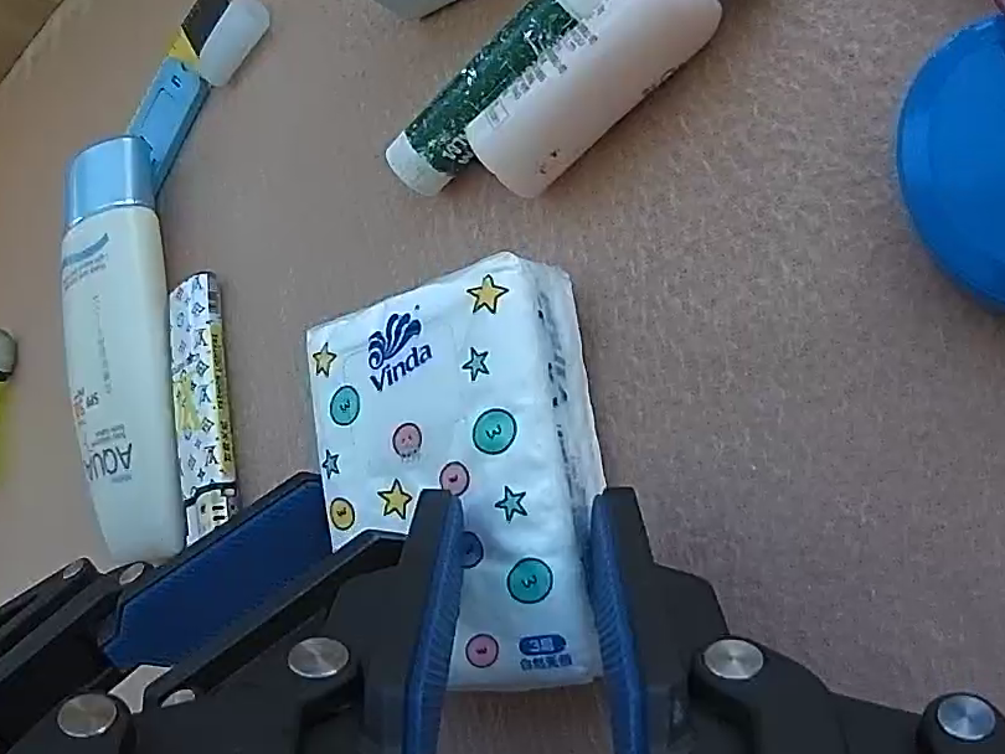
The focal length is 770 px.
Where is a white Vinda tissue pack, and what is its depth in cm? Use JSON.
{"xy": [446, 398], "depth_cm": 12.9}
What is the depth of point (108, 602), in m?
0.134
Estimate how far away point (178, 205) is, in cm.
25.2
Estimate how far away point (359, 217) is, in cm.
19.2
